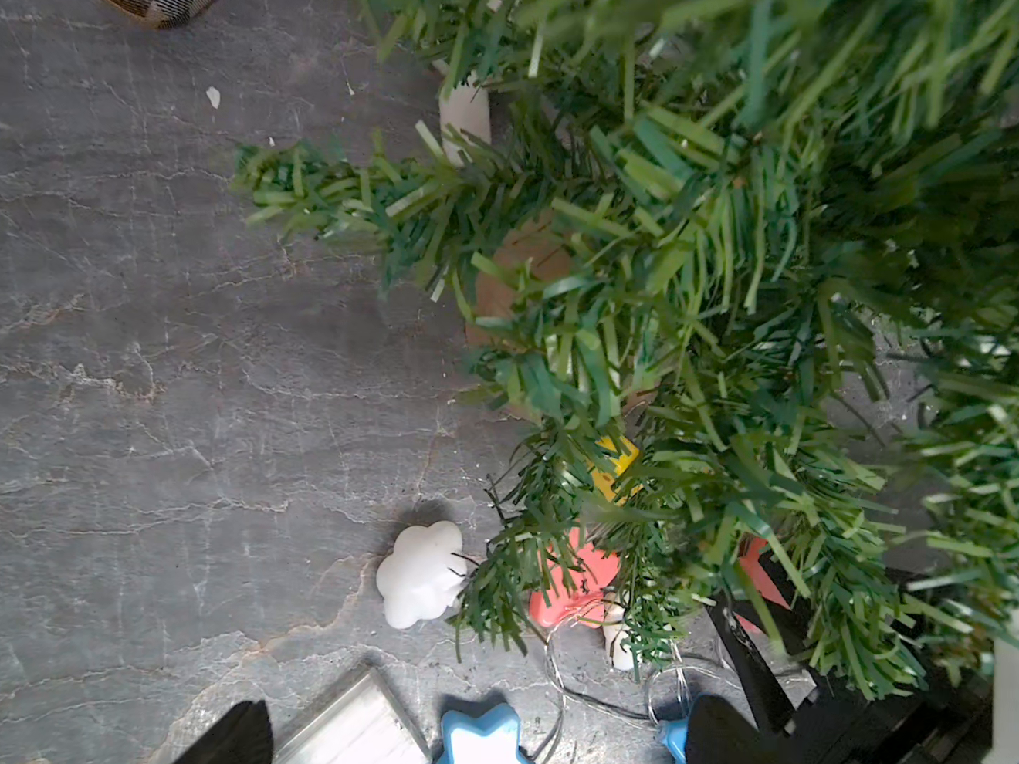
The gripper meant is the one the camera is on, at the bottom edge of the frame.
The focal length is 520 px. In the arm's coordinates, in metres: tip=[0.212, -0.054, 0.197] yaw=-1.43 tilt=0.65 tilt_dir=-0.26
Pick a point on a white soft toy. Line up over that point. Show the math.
White soft toy: pixel (421, 574)
Spot straight below the gripper: (382, 590)
Offset right in the picture ≈ 0.018 m
Offset up in the picture ≈ 0.008 m
Picture right, in the arm's axes = (cos(yaw), sin(yaw)) = (cos(-1.43), sin(-1.43)) = (0.140, -0.990)
Picture up, in the arm's axes = (-sin(yaw), cos(yaw)) = (0.990, 0.140)
Move = offset right · picture right + offset up · picture up = 0.018 · (0.140, -0.990) + 0.008 · (0.990, 0.140) = (0.010, -0.017) m
Goal = tip + move = (0.212, -0.054) + (0.010, -0.017) = (0.222, -0.071) m
Distance to move = √(0.010² + (-0.017)²) = 0.01972 m
Lined up already (within 0.02 m)? 0.01972 < 0.02, so yes
